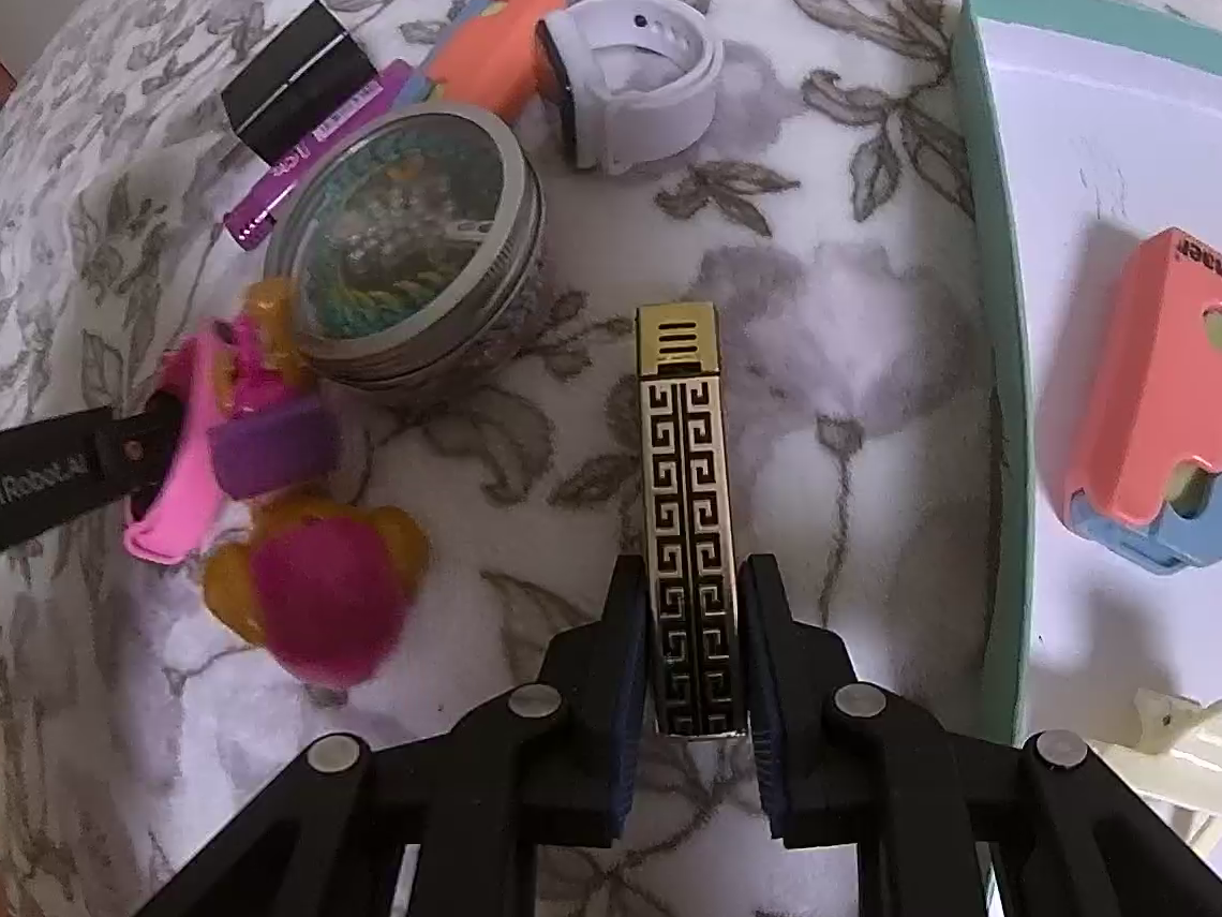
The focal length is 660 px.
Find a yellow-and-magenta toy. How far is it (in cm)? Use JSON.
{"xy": [325, 592], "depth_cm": 10.1}
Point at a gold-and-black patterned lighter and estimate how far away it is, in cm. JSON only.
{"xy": [686, 442], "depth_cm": 11.6}
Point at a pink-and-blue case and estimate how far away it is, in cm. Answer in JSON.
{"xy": [1172, 399], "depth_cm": 10.2}
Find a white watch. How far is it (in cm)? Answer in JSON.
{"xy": [636, 77], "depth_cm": 17.5}
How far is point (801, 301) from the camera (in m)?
0.144
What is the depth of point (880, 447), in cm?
13.1
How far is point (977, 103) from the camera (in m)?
0.132
